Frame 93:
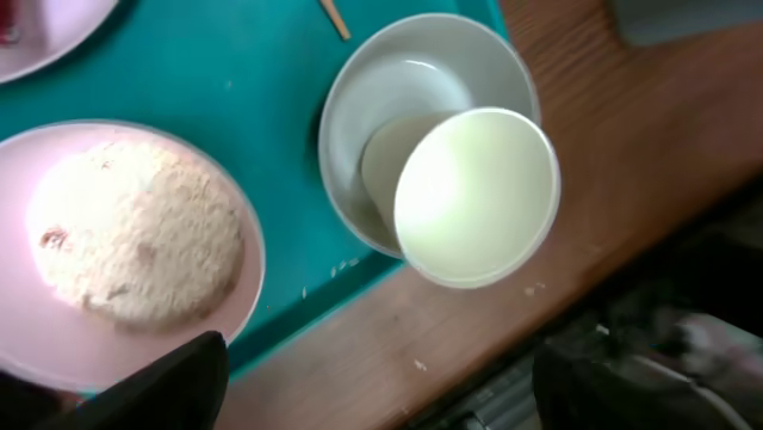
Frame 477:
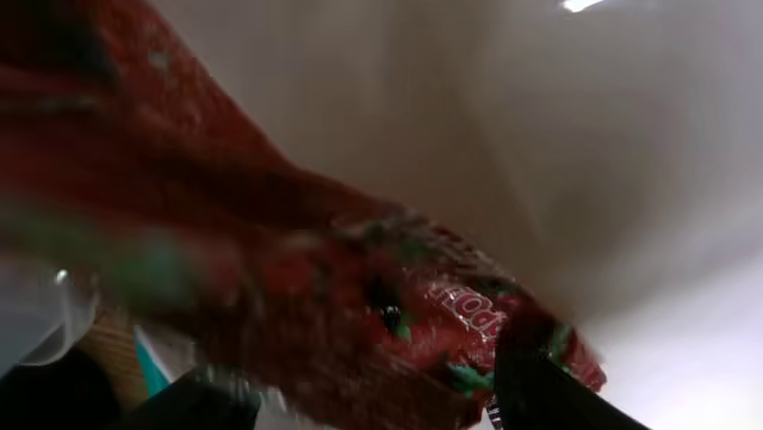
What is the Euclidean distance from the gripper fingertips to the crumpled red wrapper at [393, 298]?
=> Roughly 1.7 centimetres.
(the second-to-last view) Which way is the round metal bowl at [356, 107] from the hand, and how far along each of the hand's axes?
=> 1.3 centimetres to the left, 3.3 centimetres up and 14.1 centimetres forward.
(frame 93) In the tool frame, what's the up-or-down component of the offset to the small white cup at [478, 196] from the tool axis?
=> Around 0.7 centimetres up, I think.
